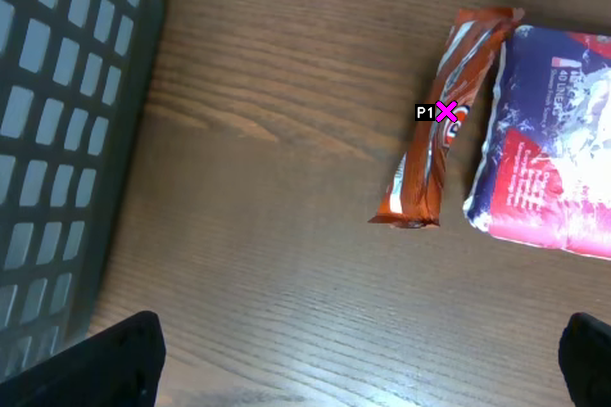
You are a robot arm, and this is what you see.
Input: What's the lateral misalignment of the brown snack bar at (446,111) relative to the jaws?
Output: Right: 0.058 meters.
